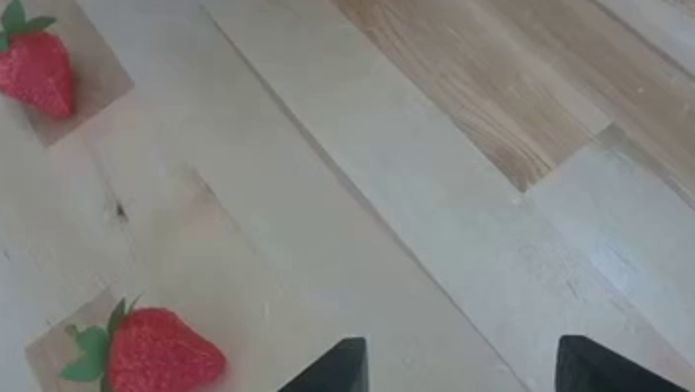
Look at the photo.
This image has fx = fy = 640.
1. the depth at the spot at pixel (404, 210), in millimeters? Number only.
231
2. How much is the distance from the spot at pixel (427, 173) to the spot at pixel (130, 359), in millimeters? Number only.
119
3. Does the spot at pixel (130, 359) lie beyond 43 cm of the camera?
nope
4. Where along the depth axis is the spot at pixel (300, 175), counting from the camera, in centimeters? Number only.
24.7
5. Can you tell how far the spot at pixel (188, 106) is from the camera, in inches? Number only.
10.8
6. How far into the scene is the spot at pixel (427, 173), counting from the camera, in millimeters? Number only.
235
